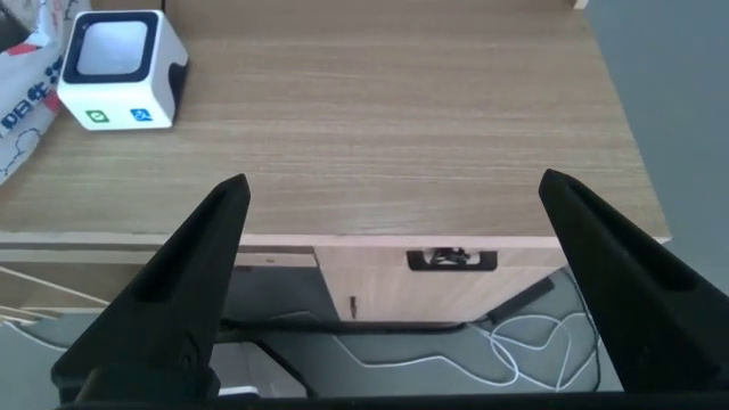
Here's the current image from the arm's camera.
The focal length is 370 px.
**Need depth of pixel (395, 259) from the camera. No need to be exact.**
469 mm

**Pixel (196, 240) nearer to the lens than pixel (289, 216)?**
yes

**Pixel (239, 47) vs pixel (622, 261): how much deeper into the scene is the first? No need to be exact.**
371 mm

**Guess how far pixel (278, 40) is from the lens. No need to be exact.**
461 mm

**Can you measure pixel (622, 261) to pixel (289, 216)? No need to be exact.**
298 mm

